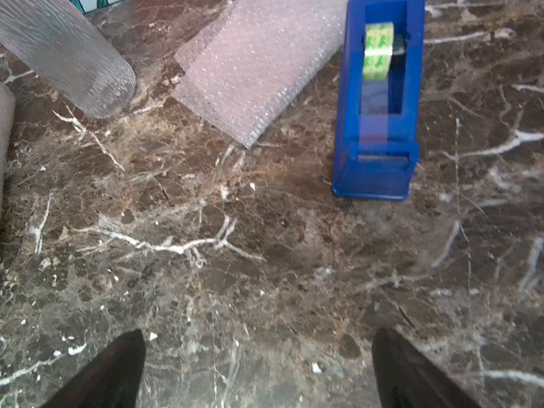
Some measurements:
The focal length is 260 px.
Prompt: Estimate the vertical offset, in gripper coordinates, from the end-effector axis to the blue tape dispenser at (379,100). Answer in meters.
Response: up by 0.061

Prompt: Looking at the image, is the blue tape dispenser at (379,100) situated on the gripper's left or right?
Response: right

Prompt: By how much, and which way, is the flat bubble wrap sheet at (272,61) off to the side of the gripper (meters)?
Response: right by 0.018

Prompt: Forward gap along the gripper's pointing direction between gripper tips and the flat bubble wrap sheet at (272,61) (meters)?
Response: 0.265

